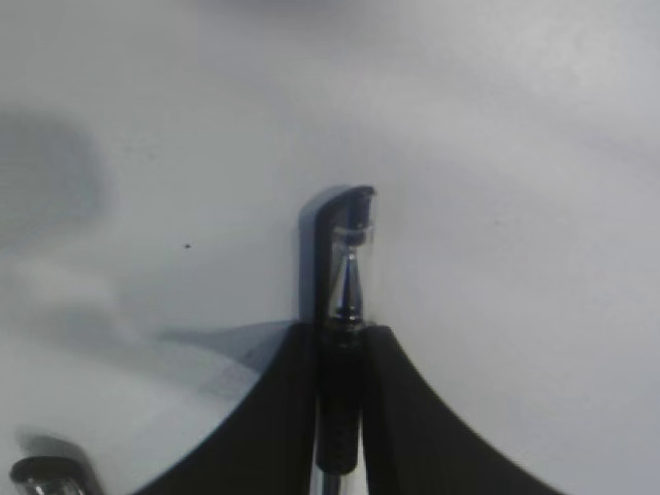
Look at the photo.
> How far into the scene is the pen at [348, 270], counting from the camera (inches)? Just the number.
4.3
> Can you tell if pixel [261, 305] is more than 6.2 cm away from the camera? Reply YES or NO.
YES
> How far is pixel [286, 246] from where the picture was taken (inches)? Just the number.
4.3
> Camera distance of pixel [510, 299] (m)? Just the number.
0.119
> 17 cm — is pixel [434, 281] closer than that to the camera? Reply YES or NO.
YES
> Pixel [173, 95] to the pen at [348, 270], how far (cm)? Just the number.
5.0
